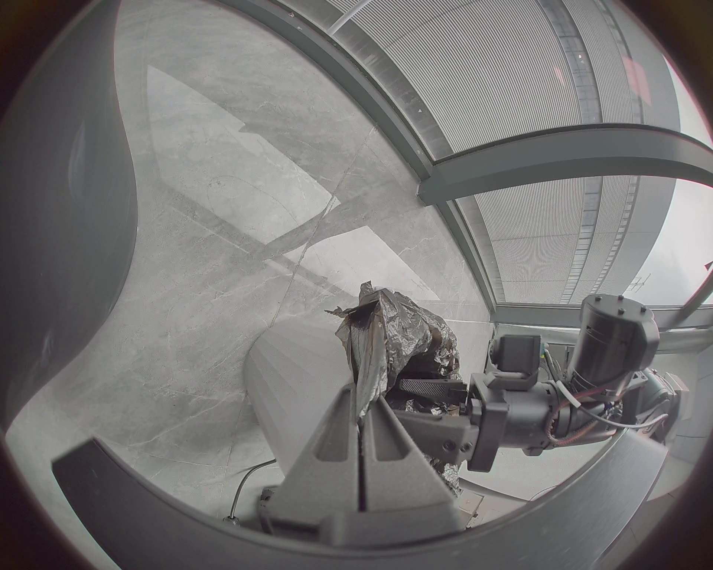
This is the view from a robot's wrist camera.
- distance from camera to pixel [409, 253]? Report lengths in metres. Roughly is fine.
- The camera is 0.58 metres from pixel [409, 253].
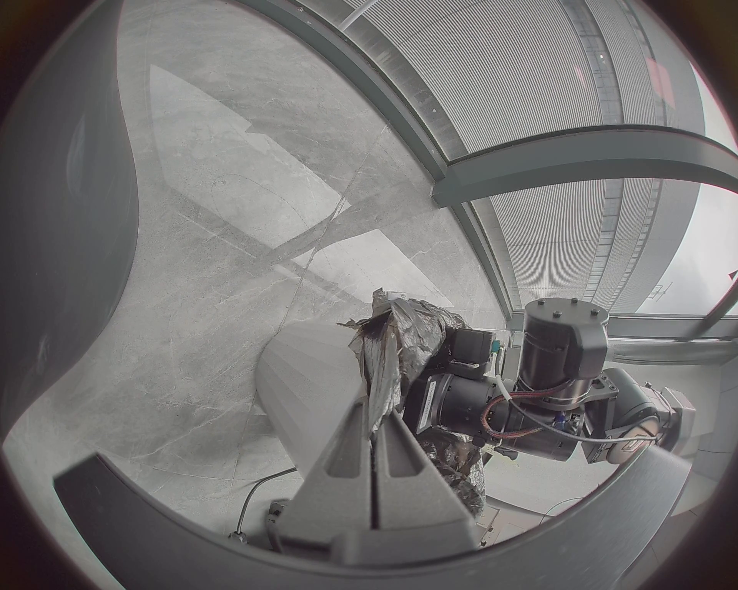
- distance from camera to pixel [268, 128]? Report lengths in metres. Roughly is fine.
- The camera is 0.27 metres from pixel [268, 128].
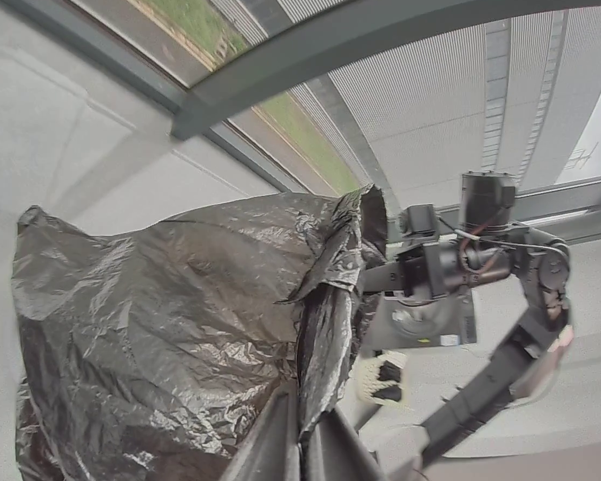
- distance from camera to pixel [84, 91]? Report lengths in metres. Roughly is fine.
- The camera is 0.54 metres from pixel [84, 91].
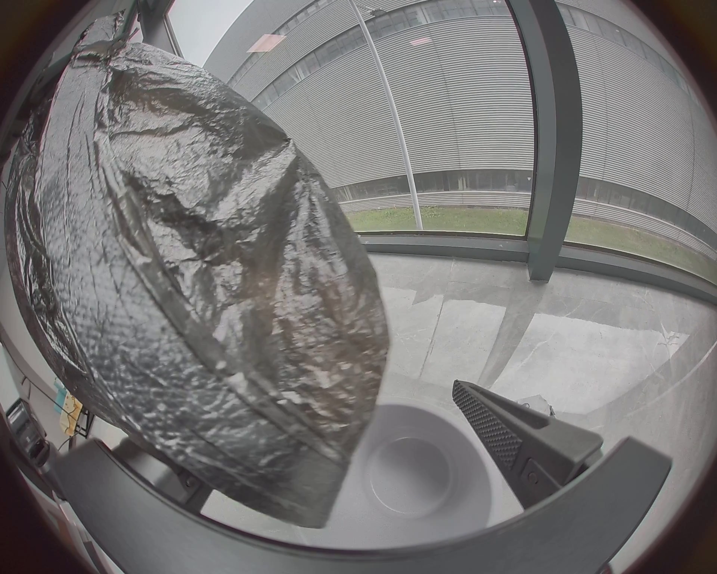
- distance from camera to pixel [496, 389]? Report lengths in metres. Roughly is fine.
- The camera is 0.33 metres from pixel [496, 389].
